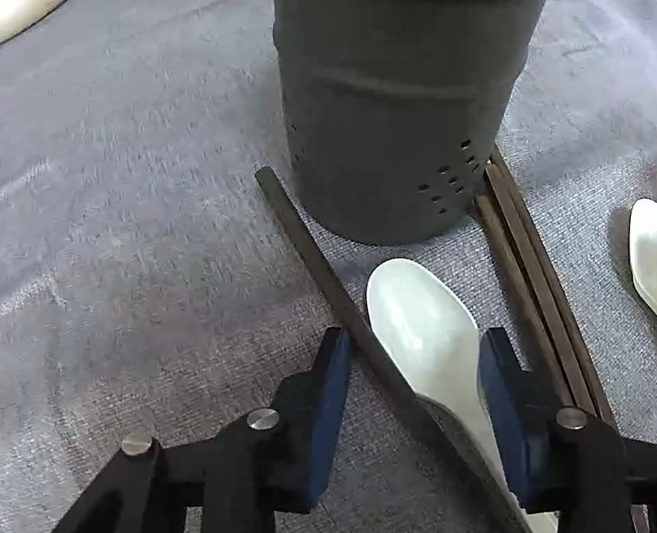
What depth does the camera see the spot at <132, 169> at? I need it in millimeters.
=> The spot at <132, 169> sits about 169 millimeters away.
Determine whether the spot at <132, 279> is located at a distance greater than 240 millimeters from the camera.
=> No.
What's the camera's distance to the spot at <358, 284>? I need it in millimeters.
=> 140 millimeters or so.
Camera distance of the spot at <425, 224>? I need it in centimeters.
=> Around 14 centimeters.
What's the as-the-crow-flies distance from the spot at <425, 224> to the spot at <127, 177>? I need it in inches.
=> Around 5 inches, point to point.
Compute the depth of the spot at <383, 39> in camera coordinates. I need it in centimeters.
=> About 8 centimeters.
